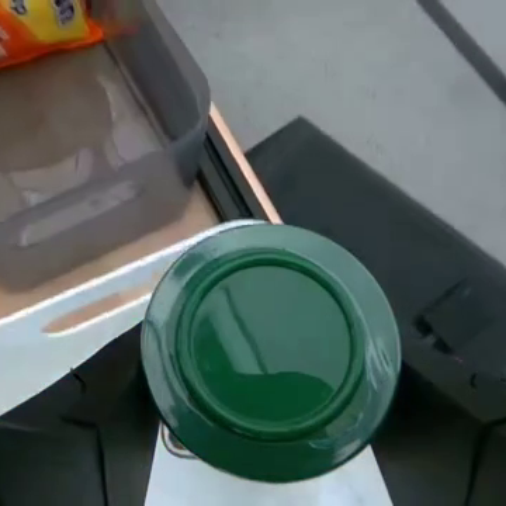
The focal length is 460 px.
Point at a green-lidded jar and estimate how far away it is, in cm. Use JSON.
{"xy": [270, 356], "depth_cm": 7.5}
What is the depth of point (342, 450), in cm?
7.2
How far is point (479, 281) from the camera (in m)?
0.621
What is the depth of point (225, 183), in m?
0.241
